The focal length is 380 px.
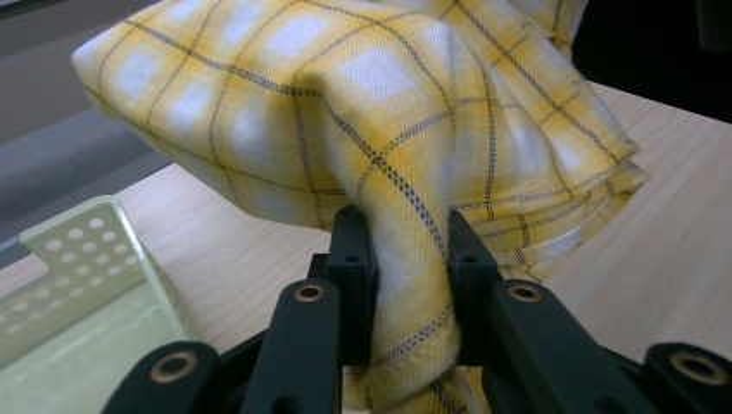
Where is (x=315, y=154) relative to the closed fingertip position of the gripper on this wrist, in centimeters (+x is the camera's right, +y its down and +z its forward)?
(-2.2, -2.1, -1.9)

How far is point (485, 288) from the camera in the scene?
75 mm

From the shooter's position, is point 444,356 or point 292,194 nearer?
point 444,356

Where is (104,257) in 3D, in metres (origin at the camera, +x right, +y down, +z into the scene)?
(-0.210, 0.041, 0.299)

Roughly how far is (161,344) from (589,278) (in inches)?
12.86

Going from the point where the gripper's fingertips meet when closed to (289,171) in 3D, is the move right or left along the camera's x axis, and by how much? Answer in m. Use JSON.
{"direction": "left", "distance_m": 0.030}

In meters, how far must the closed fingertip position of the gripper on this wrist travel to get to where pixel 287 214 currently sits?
0.036

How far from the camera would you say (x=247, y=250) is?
33.6 cm

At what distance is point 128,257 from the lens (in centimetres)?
31.1

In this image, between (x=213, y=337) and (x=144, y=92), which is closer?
(x=144, y=92)

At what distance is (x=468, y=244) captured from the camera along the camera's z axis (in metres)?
0.082

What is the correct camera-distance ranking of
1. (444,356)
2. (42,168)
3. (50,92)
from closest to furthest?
(444,356) < (50,92) < (42,168)

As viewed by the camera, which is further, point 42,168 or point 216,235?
point 42,168

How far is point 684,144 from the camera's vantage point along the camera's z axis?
1.204ft

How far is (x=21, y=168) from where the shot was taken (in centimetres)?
172.2

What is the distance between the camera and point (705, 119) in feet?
1.277

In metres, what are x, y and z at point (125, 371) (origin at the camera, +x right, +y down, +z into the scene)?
(-0.175, 0.119, 0.270)

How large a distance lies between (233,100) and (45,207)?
6.170ft

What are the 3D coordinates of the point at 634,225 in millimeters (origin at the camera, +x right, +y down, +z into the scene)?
(222, 15, 308)

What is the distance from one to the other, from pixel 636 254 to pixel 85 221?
420 millimetres

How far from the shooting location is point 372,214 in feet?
0.273

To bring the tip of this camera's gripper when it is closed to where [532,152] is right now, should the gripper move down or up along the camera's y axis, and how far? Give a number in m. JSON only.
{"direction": "up", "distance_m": 0.022}

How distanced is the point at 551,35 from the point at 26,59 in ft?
5.344

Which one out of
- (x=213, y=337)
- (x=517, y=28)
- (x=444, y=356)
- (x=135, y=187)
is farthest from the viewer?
(x=135, y=187)

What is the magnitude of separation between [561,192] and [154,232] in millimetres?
372

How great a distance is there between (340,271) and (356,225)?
0.055ft

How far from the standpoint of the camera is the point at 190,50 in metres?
0.103
